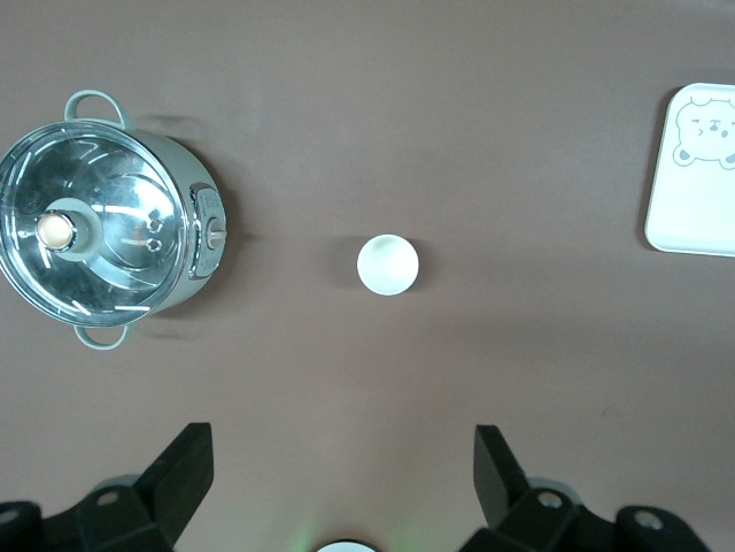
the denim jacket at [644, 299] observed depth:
not in view
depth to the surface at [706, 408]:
0.668 m
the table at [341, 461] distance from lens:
0.710 m
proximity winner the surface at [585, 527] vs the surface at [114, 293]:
the surface at [585, 527]
